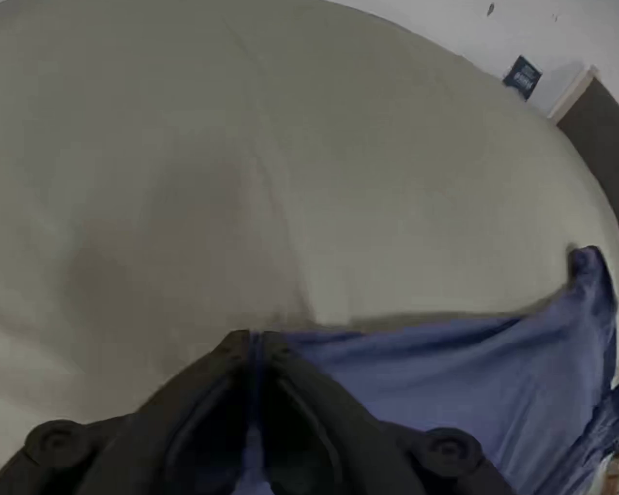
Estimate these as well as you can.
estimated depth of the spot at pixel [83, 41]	171 millimeters
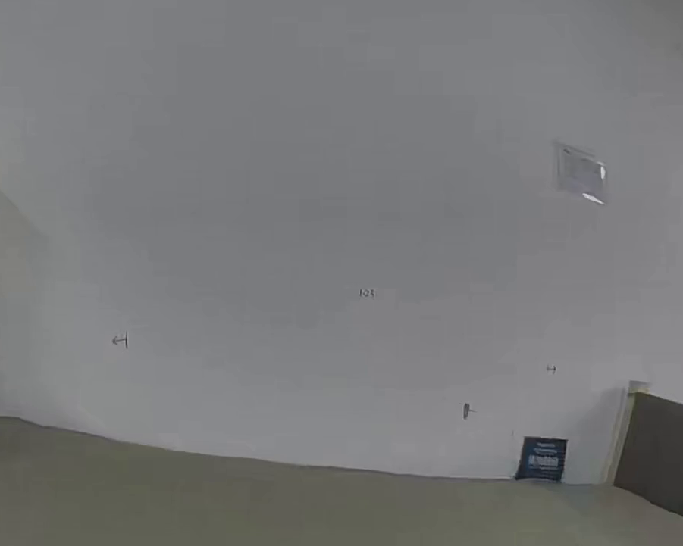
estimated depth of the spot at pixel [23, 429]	866 millimeters
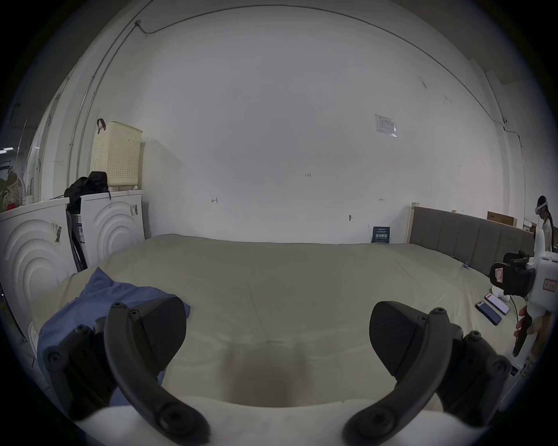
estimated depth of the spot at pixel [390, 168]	1078 millimeters
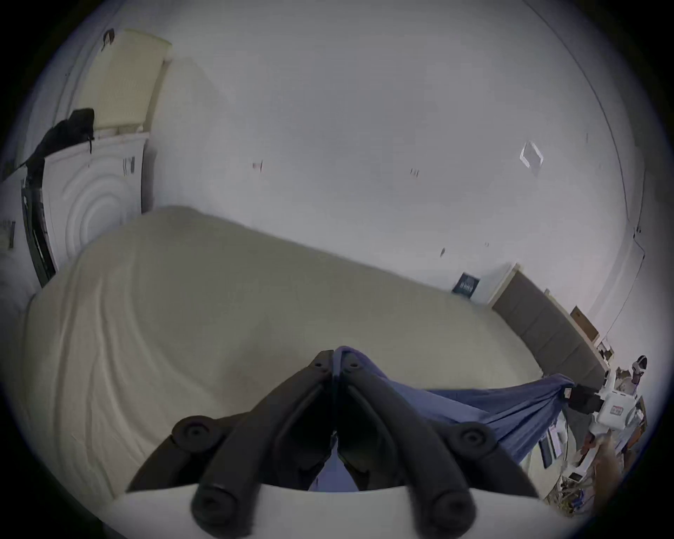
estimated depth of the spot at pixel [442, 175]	751 millimeters
